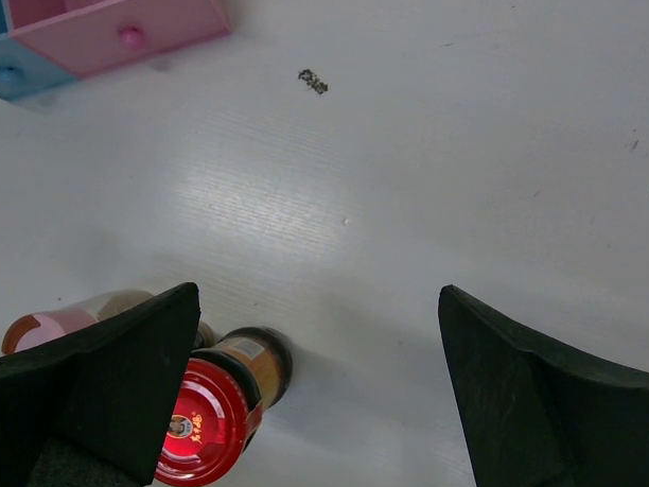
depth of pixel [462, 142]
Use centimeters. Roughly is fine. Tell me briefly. Pixel [462, 142] has a depth from the camera of 33 centimeters.
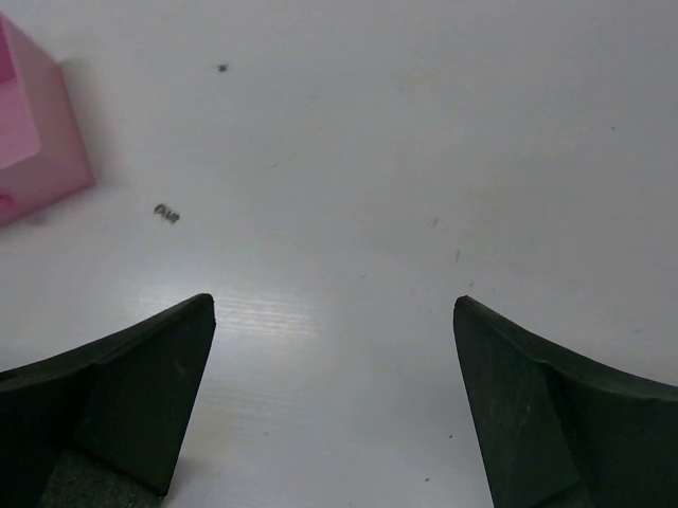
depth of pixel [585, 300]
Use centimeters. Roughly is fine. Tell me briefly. Pixel [585, 300] has a depth from the camera of 36 centimeters.
